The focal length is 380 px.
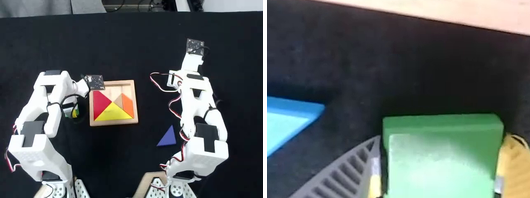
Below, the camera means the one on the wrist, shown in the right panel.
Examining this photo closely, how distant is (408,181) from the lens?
0.384ft

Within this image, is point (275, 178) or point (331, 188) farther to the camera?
point (275, 178)

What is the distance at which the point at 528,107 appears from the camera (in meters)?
0.107

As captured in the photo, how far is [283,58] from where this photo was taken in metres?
0.108

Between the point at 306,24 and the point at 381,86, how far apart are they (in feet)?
0.088

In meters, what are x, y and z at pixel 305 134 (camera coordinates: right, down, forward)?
(-0.029, 0.011, 0.118)

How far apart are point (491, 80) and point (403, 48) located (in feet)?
0.087

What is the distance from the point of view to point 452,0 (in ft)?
0.294

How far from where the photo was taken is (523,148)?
0.110 metres

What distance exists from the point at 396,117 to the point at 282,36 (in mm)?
39

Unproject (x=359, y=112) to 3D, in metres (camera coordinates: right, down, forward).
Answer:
(-0.012, 0.004, 0.113)

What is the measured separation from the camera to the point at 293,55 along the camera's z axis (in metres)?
0.107

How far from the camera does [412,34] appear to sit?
0.102 meters

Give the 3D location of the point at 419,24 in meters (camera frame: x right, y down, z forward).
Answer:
(0.006, -0.020, 0.101)

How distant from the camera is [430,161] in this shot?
0.113 m

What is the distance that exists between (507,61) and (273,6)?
2.54 inches

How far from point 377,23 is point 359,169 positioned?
42mm

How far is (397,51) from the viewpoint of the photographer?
10.4 centimetres
